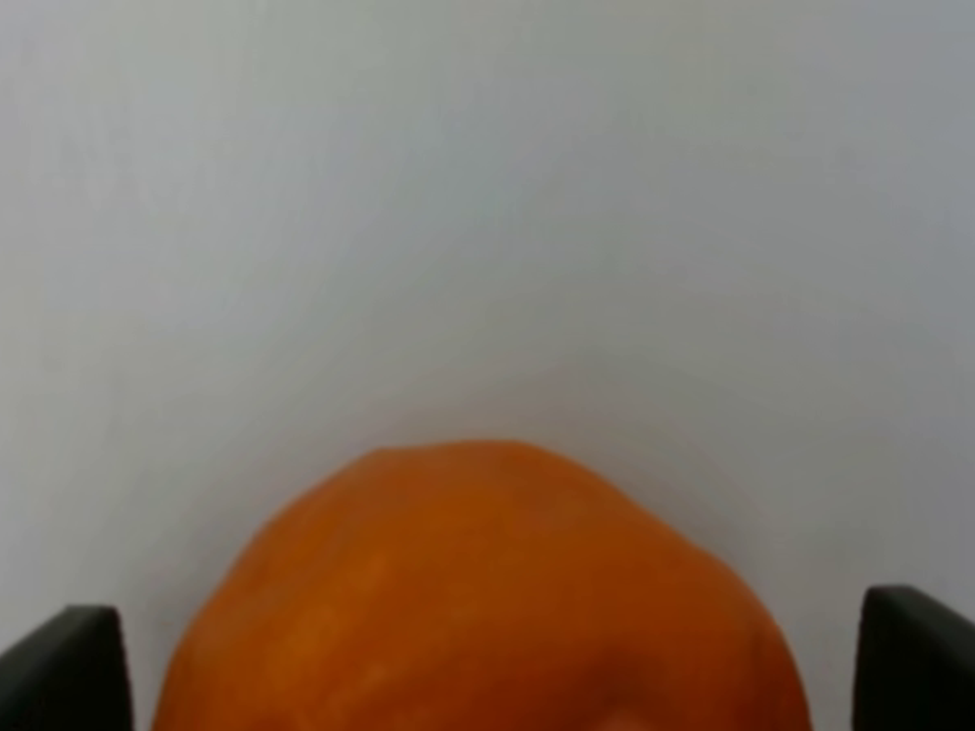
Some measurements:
- gap fingertips the round orange fruit located at (477,625): 31 millimeters
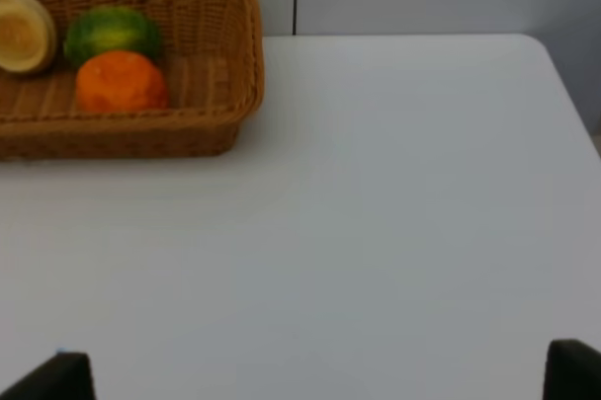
- gap fingertips the tan basket located at (113,141): 424 millimeters
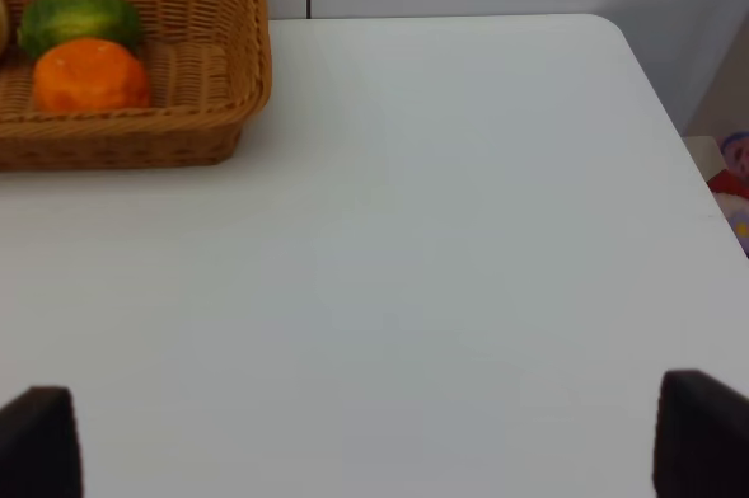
- gap fingertips the orange fruit: 435 millimeters
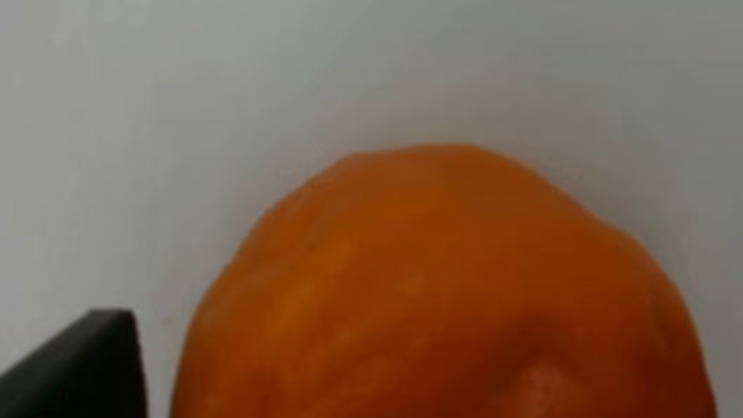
- gap fingertips the orange located at (442,308): 27 millimeters
